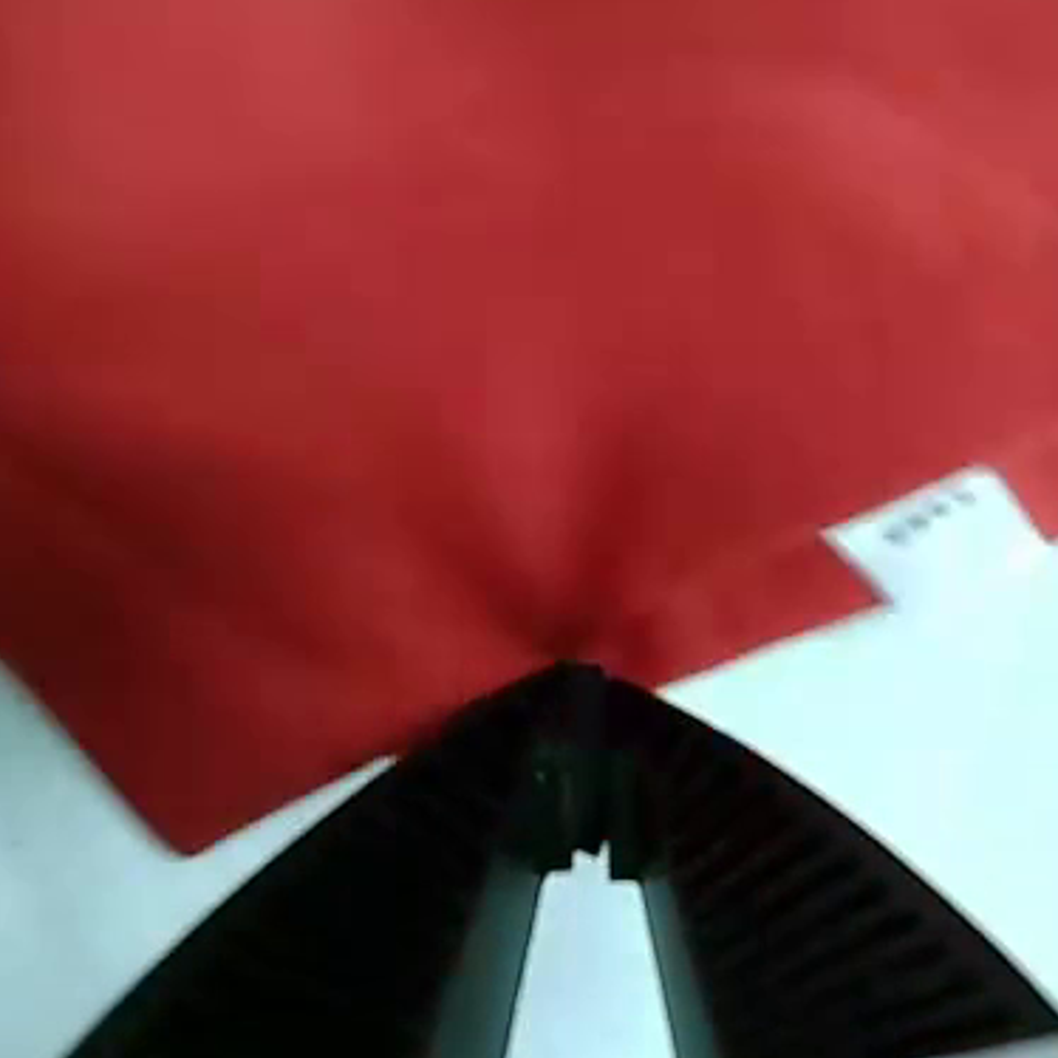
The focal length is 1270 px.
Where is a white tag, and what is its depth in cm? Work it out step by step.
Position in the image: (960, 536)
Edge pixels: (866, 578), (1021, 510)
Size in pixels = sqrt((1021 - 866)**2 + (578 - 510)**2) = 169 px
Actual size ~ 1.6 cm
Depth = focal length * actual size / size in pixels = 1270 * 1.6 / 169 = 12.0 cm
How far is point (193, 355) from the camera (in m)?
0.117
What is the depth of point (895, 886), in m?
0.098
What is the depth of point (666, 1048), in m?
0.153
